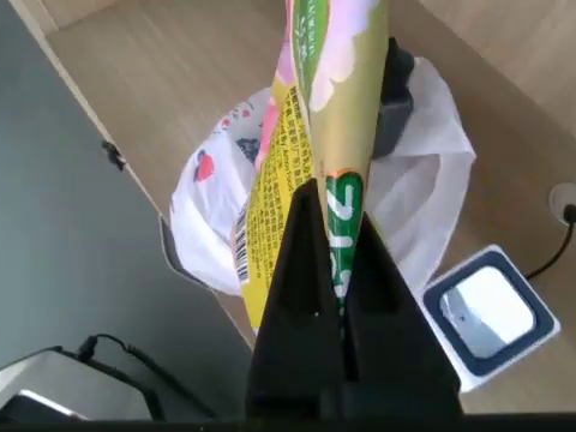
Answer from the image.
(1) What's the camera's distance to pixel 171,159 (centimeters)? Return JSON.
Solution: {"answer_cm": 46.3}
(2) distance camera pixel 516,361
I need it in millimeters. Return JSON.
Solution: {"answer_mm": 405}
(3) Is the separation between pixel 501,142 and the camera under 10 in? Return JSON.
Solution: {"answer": false}
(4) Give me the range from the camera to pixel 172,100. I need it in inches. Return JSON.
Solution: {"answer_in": 19.3}
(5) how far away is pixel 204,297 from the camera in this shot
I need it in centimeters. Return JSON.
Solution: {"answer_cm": 108.1}
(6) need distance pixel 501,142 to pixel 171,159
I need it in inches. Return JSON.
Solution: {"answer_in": 16.3}
